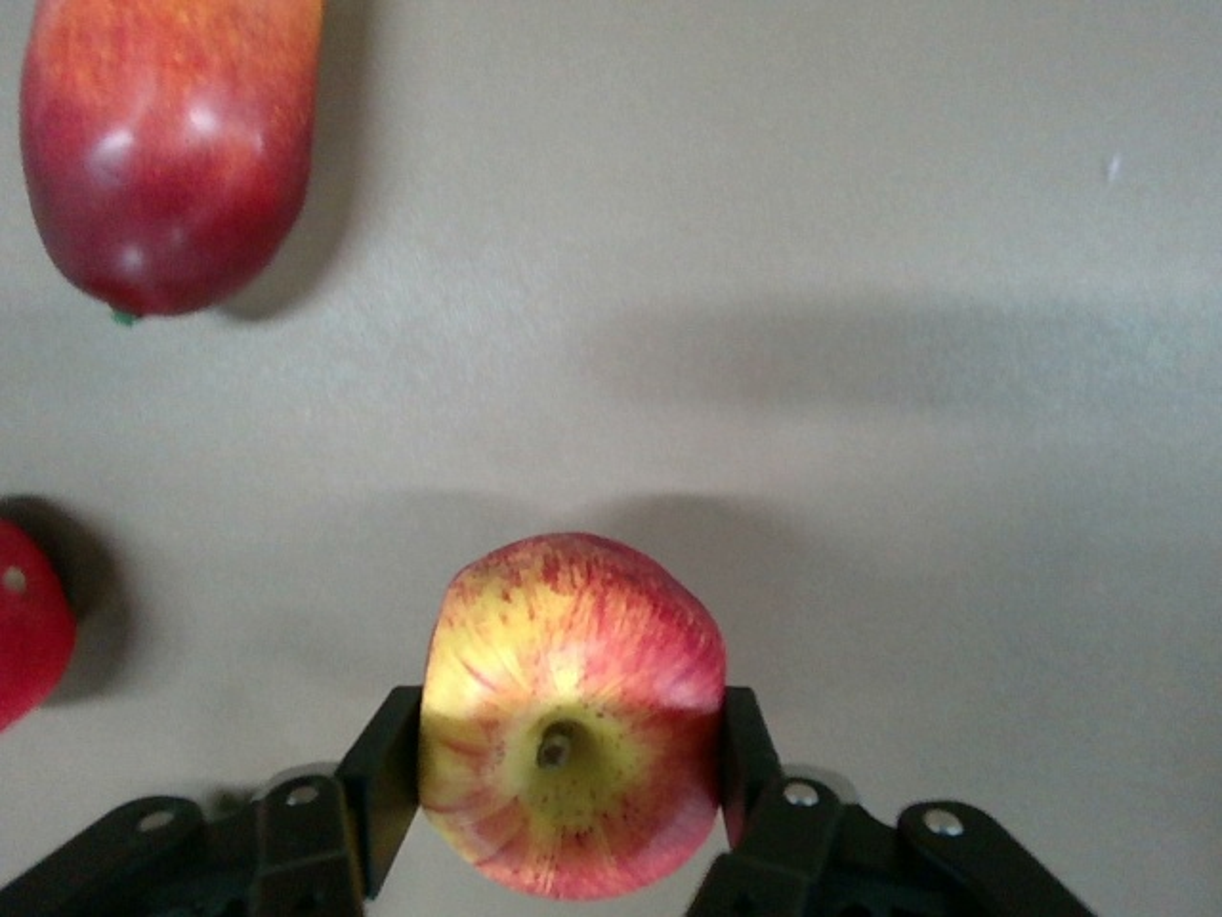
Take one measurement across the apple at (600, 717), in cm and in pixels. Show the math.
True size ~ 5.7 cm
Opposite edges: (423, 708), (718, 723)
Apparent size = sqrt((718 - 423)**2 + (723 - 708)**2) = 295 px
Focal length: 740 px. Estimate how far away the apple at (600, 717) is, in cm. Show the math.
Distance from the camera = focal length * true size / apparent size = 740 * 5.7 / 295 = 14.3 cm
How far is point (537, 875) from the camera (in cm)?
13.9
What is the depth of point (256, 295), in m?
0.229
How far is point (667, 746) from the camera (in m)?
0.139
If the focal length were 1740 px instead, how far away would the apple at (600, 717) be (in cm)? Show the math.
Distance from the camera = focal length * true size / apparent size = 1740 * 5.7 / 295 = 33.6 cm
